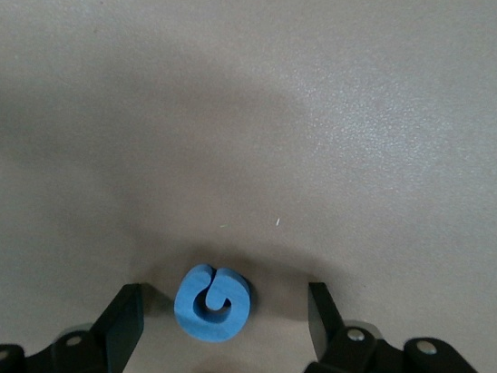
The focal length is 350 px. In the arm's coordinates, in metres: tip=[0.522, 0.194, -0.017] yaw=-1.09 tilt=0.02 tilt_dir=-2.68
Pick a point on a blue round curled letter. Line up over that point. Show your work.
Blue round curled letter: pixel (211, 303)
Going straight down, the gripper lands at: (224, 295)
Offset right in the image ≈ -0.003 m
Offset up in the image ≈ 0.006 m (as if seen from straight overhead; perspective puts the point's pixel below the landing spot)
Image right, in the arm's axes = (cos(yaw), sin(yaw)) = (cos(-1.09), sin(-1.09)) = (0.462, -0.887)
Image up, in the arm's axes = (-sin(yaw), cos(yaw)) = (0.887, 0.462)
Move = offset right · image right + offset up · image up = -0.003 · (0.462, -0.887) + 0.006 · (0.887, 0.462) = (0.004, 0.005) m
New position = tip + move = (0.522, 0.194) + (0.004, 0.005) = (0.526, 0.199) m
Distance to move = √(0.004² + 0.005²) = 0.006 m
Already lined up (within 0.02 m)? 0.006 < 0.02, so yes
